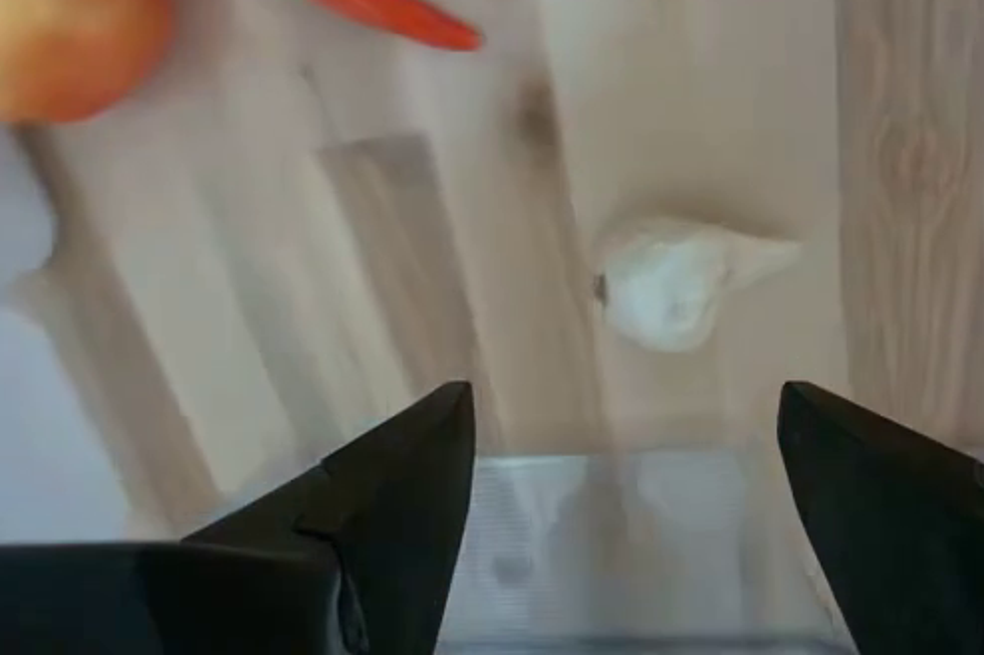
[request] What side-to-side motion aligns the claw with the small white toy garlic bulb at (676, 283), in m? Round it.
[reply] 0.02 m right
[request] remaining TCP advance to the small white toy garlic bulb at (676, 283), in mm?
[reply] ~84 mm
